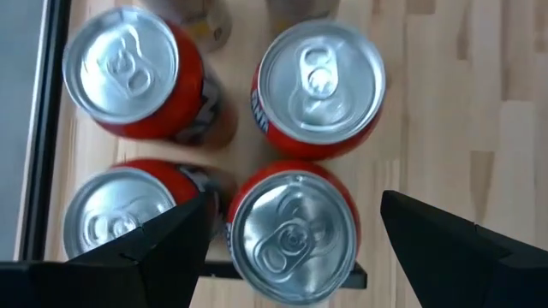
the slim can at (143,85) lateral displacement - left: 6.9 cm
the silver canned beverage at (202,15) lateral displacement - left: 6.3 cm
Fingers up or down in cam image for the slim can at (143,85) - up
the silver canned beverage at (202,15) distance along gripper axis - 12.2 cm
